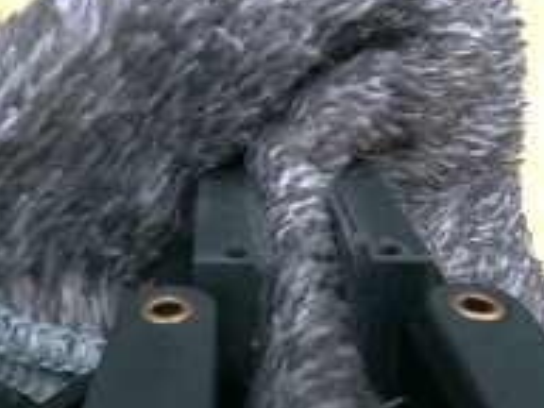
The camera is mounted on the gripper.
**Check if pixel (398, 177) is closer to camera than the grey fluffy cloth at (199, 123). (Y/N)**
N

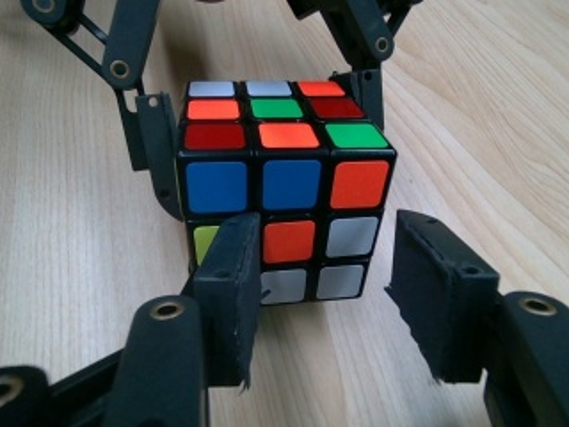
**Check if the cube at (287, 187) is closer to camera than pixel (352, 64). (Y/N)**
Y

